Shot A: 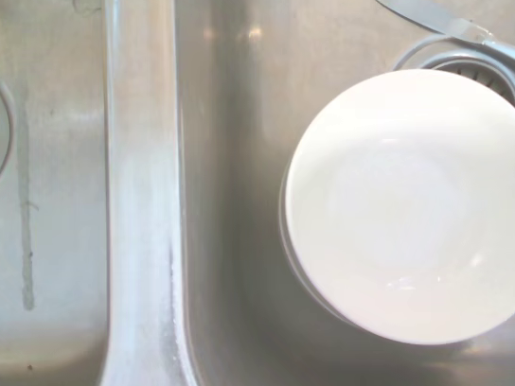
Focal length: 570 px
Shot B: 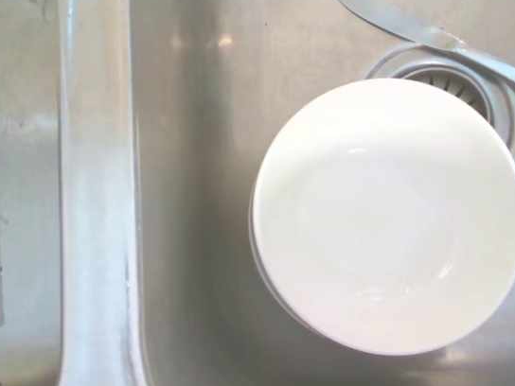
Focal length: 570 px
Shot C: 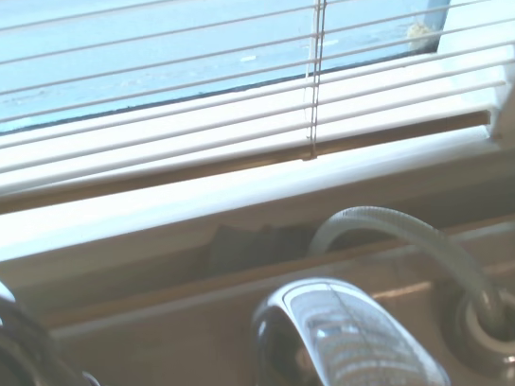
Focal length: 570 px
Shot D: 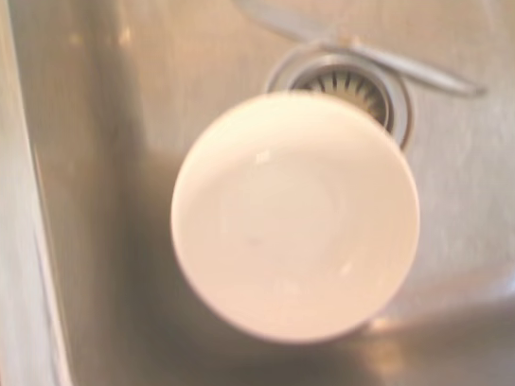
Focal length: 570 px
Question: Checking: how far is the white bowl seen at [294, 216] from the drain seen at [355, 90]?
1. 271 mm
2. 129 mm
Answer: 2.

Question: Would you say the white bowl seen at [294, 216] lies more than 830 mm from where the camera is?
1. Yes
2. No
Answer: 2.

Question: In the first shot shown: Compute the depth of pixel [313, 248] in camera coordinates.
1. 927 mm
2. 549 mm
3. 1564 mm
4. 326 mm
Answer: 4.

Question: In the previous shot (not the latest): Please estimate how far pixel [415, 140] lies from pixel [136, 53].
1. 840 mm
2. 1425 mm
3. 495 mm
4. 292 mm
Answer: 4.

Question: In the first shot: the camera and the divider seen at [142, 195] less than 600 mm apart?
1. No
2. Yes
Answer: 2.

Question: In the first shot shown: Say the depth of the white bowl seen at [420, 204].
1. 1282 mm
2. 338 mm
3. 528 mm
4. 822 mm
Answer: 2.

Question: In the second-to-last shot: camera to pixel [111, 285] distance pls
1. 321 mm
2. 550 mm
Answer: 2.

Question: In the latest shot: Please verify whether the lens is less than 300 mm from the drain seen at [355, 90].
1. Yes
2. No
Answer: 2.

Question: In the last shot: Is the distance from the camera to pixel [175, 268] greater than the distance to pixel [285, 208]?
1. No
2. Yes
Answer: 2.

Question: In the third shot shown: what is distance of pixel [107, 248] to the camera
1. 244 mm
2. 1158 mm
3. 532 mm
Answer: 3.

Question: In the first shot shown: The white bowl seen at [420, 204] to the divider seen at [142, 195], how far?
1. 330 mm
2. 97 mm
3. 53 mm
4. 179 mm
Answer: 4.

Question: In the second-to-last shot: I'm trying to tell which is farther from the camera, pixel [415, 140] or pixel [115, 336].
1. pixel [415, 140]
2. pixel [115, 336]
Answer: 1.

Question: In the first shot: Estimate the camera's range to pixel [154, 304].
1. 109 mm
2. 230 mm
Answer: 2.

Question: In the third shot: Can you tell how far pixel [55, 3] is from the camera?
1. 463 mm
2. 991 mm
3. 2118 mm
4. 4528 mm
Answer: 1.

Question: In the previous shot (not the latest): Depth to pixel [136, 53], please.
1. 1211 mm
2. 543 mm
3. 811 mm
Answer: 2.

